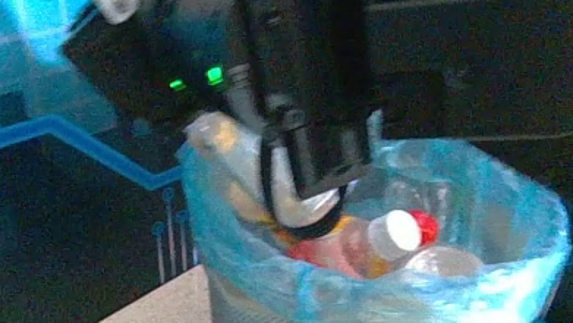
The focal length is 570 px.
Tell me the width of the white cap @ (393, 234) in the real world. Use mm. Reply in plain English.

About 35 millimetres.

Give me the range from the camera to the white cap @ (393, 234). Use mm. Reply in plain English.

The camera is 366 millimetres from the white cap @ (393, 234).

